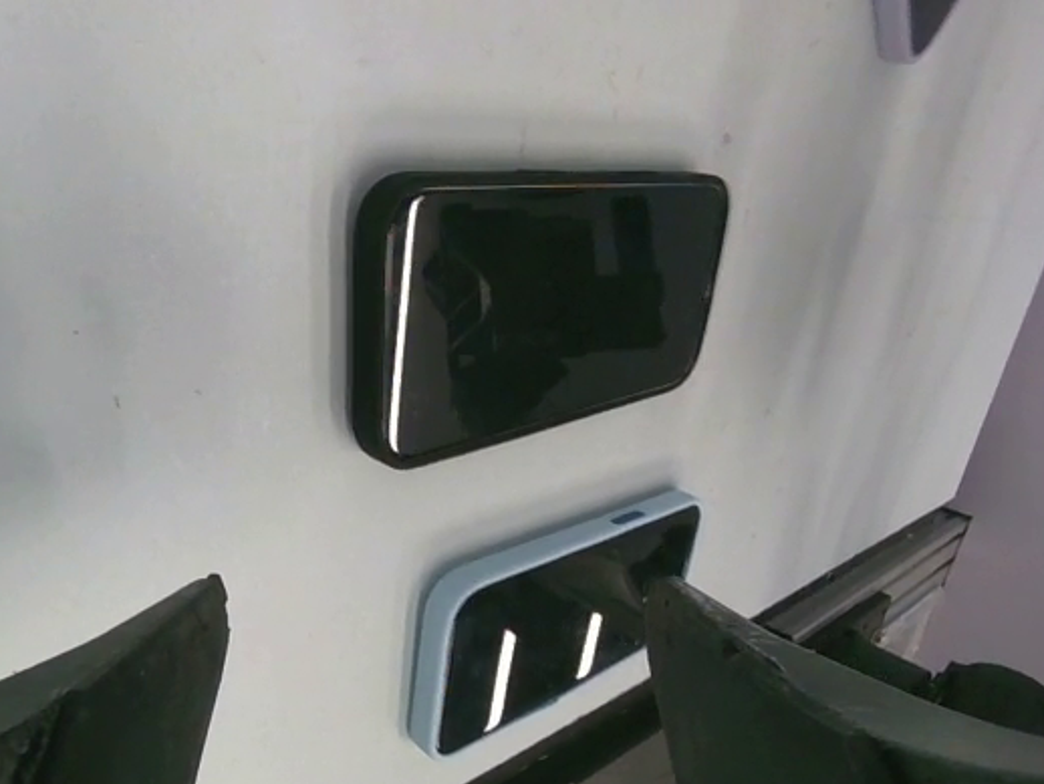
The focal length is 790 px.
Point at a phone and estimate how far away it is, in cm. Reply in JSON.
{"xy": [529, 301], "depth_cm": 22.3}
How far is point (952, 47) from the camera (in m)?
0.37
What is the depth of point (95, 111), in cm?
14.1
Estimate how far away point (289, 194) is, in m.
0.17
